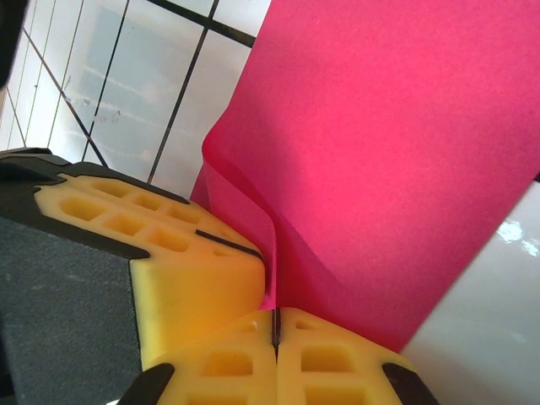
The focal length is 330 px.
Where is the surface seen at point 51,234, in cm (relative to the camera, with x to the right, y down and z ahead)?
(-4.6, 0.6, 6.9)

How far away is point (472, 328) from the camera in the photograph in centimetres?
6.7

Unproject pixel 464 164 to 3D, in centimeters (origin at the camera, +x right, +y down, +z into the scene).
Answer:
(4.1, -0.9, 7.0)

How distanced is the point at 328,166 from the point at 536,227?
4.8 cm

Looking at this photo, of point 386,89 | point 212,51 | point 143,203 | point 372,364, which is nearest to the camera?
point 372,364

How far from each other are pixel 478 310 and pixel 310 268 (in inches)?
1.66

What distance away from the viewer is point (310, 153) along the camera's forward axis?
0.321ft

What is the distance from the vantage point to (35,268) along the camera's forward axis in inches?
2.80

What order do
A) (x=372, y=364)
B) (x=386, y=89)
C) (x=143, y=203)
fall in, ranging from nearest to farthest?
(x=372, y=364), (x=386, y=89), (x=143, y=203)

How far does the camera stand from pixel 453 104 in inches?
2.84

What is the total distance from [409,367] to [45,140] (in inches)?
14.54

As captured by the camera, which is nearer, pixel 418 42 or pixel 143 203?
pixel 418 42

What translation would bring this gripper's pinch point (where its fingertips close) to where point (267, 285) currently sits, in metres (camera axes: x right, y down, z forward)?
(-0.003, -0.010, 0.010)

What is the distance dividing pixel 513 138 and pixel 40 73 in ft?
1.43

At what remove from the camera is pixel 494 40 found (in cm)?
6.7

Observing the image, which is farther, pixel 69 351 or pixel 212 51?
pixel 212 51

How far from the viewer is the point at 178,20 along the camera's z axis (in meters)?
0.16

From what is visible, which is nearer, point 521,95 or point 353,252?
point 521,95

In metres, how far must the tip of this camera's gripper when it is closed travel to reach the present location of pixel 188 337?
0.03

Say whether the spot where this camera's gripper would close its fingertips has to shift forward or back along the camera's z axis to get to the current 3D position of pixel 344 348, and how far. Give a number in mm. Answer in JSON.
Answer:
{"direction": "back", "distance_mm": 24}

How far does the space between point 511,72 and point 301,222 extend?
6.0 centimetres

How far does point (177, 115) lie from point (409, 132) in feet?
0.36

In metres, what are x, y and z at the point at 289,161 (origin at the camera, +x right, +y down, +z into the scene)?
(0.006, -0.014, 0.103)

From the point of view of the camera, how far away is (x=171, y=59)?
0.16 metres

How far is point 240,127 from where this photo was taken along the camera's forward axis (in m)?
0.12

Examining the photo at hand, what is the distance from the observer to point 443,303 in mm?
71

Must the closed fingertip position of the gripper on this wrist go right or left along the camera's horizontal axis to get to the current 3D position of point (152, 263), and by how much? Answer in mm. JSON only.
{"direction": "left", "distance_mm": 28}
